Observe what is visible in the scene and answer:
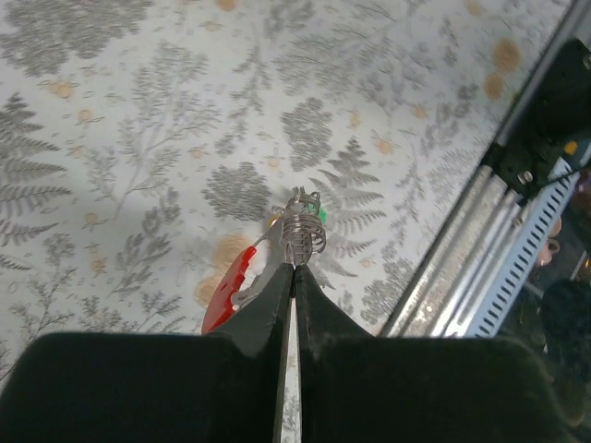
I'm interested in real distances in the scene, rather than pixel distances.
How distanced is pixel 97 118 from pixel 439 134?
1.125 ft

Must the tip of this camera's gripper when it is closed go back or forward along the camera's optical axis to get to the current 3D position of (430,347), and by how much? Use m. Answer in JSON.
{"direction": "back", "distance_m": 0.115}

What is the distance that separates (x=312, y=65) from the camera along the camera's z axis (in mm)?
355

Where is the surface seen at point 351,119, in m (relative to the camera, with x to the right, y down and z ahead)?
(0.055, -0.110, 0.369)

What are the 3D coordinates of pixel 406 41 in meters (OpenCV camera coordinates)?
(0.117, -0.198, 0.382)

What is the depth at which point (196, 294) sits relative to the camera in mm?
336

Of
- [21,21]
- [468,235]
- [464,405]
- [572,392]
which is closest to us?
[464,405]

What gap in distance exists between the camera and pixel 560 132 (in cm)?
40.9

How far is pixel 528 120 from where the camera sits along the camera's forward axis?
42.1 centimetres

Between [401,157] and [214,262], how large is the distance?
0.224 meters

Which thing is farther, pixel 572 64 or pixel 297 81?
pixel 572 64

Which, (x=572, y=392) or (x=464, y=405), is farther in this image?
(x=572, y=392)

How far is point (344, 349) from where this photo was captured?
3.4 cm

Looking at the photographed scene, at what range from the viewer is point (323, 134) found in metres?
0.362

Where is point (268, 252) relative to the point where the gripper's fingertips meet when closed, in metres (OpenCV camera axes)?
(-0.025, 0.007, 0.203)

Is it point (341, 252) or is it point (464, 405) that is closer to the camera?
point (464, 405)

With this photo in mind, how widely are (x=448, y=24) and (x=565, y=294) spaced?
36.8 cm

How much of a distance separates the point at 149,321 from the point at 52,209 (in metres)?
0.127

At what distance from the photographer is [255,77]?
34.1 cm

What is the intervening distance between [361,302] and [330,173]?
0.140m

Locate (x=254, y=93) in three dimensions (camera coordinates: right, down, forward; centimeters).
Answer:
(-4.1, -12.6, 34.1)

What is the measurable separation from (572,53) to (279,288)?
1.706 feet

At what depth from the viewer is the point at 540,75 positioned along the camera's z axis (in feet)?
1.406

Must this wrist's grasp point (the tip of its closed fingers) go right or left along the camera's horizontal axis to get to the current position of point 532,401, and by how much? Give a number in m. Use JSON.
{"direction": "right", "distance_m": 0.025}

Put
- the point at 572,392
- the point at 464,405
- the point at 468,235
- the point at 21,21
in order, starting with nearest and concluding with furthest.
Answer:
the point at 464,405
the point at 21,21
the point at 468,235
the point at 572,392

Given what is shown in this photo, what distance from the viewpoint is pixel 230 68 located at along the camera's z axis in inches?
13.17

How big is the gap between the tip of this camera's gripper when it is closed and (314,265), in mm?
219
